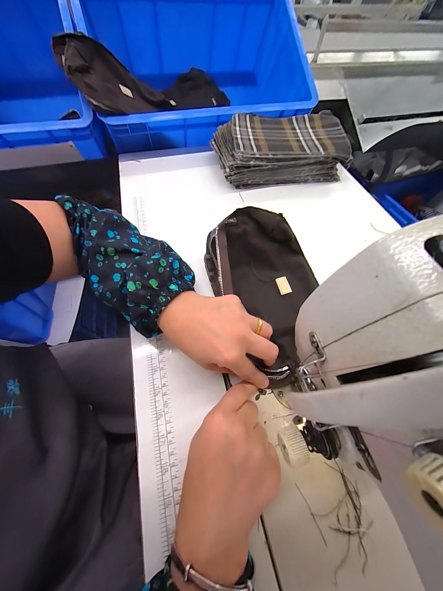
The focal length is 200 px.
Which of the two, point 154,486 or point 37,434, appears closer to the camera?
point 154,486

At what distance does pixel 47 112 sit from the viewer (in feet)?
1.87

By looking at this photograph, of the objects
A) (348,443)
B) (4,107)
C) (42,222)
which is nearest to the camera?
(348,443)

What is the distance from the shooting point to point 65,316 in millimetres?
654

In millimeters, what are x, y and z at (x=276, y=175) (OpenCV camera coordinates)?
(123, -266, 443)

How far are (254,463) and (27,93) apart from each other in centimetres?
101.0

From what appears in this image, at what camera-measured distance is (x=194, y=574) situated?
0.443 ft

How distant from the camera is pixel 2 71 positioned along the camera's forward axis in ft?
1.75

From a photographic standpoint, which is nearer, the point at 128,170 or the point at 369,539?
the point at 369,539

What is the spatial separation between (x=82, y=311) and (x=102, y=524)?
574 millimetres

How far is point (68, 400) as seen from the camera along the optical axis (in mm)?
304

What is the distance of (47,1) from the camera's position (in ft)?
1.37

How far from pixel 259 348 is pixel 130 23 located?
35.04 inches

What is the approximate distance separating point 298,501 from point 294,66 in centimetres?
93.1

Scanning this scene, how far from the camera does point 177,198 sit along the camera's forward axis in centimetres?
51.7

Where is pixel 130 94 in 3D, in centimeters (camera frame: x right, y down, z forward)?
(-21.8, -47.9, 47.6)

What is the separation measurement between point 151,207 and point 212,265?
31.5cm

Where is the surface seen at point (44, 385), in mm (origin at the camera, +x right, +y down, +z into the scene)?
(-245, 124, 276)

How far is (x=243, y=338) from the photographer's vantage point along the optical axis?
20.0cm

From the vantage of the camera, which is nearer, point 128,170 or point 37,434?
point 37,434

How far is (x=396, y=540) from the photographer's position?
19.0 centimetres

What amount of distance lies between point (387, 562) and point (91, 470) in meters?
0.38

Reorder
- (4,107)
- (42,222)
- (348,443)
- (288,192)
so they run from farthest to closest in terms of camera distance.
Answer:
(4,107) > (288,192) > (42,222) > (348,443)
